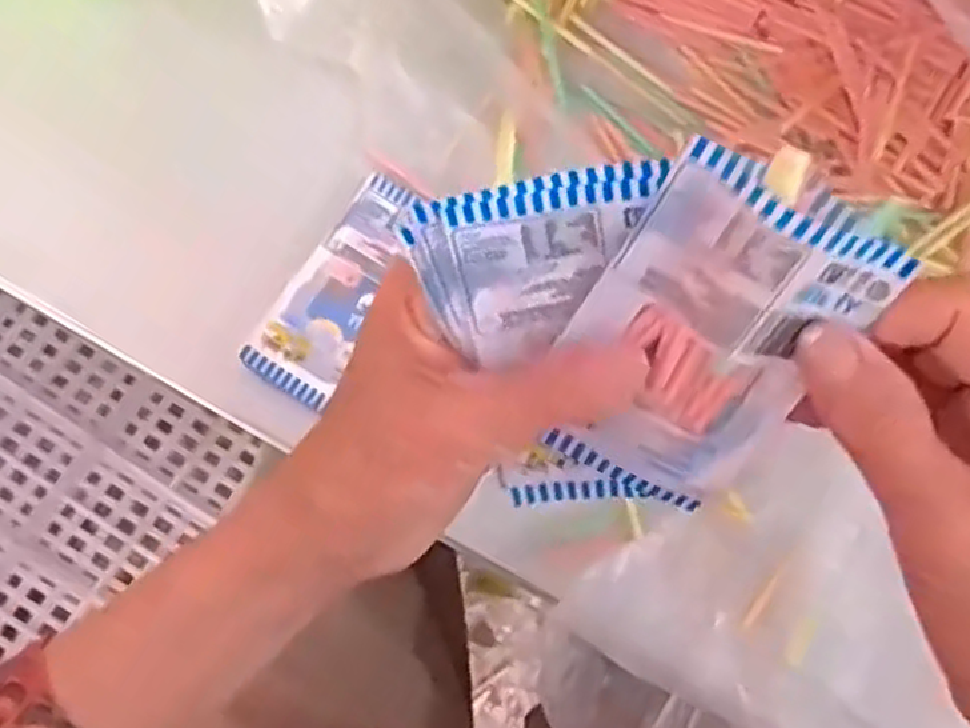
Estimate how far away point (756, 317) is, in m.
0.25
